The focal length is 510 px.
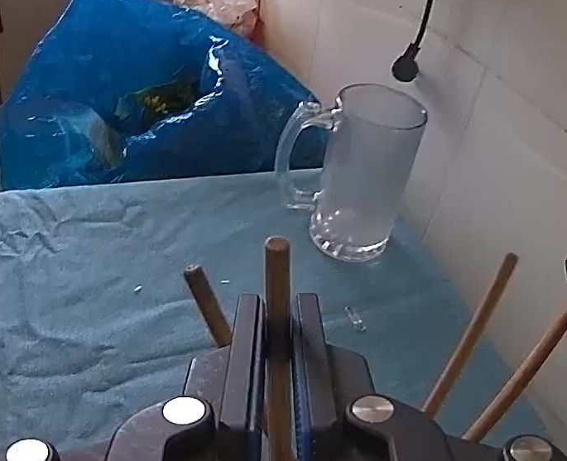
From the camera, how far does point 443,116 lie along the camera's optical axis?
62.4 cm

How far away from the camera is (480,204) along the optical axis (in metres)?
0.585

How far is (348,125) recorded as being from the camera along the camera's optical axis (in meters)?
0.410

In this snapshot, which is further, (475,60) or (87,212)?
(475,60)

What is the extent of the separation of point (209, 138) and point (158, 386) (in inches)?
12.78

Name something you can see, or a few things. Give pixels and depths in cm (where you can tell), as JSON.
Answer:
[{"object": "clear glass mug", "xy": [367, 175]}, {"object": "blue plastic bag", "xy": [135, 113], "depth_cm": 74.9}]

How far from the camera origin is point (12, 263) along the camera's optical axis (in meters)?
0.410

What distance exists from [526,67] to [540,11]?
2.53 inches

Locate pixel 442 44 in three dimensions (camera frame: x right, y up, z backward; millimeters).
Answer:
(205, 235, -598)

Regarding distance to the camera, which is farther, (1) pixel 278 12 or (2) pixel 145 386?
(1) pixel 278 12

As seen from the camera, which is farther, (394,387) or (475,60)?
(475,60)

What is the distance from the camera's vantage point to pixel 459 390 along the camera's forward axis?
0.390 m

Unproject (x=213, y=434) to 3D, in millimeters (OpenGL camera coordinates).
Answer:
(-12, -35, -82)

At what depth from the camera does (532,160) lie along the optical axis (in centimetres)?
49.4

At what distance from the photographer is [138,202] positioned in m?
0.500

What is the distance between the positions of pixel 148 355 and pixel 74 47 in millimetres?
472

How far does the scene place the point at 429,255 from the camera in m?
0.507
